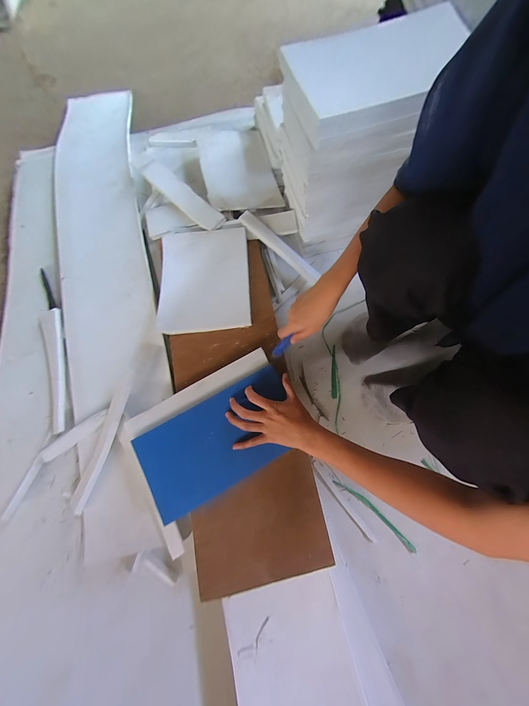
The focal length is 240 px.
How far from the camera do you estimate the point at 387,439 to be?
0.510 metres

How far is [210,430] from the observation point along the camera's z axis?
426 millimetres

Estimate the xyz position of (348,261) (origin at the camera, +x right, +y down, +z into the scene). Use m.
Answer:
(0.126, -0.136, 0.358)

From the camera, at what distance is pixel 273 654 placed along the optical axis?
0.379m

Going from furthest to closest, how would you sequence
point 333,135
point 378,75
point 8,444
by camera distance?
1. point 8,444
2. point 378,75
3. point 333,135

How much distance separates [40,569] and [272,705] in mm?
458

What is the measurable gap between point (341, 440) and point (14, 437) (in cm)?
67.9

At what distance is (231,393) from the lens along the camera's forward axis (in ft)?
1.458

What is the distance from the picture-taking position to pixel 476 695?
40.0 centimetres

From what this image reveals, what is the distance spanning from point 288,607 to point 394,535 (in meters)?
0.231

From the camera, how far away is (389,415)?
50.4 centimetres

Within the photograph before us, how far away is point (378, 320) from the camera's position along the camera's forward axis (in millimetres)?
480

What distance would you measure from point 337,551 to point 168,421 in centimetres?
40.5

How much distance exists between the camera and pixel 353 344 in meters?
0.544

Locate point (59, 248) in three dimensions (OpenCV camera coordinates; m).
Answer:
(-0.505, -0.256, 0.588)

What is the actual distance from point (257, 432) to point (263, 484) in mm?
106

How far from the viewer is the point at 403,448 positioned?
0.502 metres

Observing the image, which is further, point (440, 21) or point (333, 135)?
point (440, 21)

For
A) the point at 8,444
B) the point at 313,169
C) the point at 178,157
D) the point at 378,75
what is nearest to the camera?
the point at 313,169

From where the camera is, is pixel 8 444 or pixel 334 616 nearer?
pixel 334 616

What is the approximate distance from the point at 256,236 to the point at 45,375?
1.904 ft

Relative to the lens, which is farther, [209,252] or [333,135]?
[209,252]

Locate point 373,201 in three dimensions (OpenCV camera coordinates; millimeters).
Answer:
(230, -319, 504)
